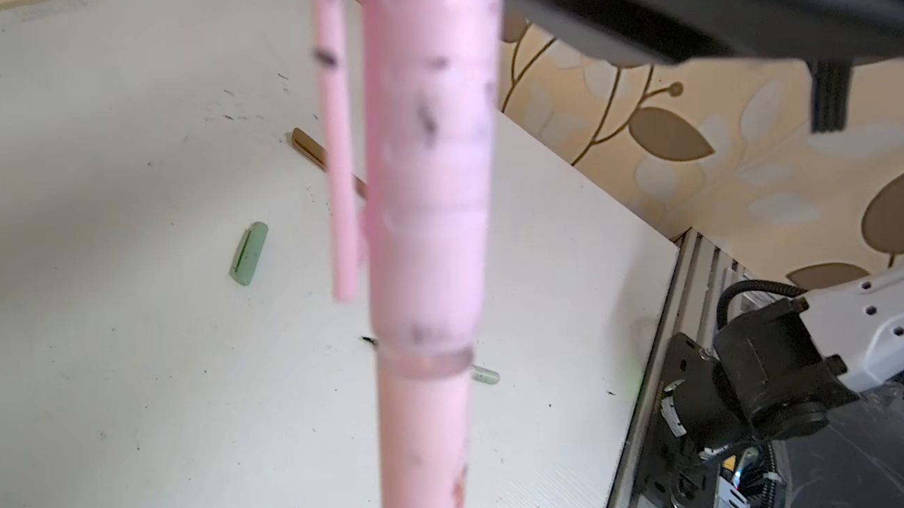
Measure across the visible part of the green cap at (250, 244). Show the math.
Actual span ≈ 5.6 cm
Opposite edges: (238, 283), (258, 222)
Apparent span = √((258 - 238)² + (283 - 222)²) = 64 px
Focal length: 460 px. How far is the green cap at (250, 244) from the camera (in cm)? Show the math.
Depth = focal length · actual span / apparent span = 460 · 5.6 / 64 = 40.2 cm
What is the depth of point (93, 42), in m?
0.465
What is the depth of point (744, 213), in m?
0.627
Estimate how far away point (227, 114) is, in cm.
47.5
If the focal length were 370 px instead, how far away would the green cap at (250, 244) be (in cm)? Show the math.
Depth = focal length · actual span / apparent span = 370 · 5.6 / 64 = 32.4 cm
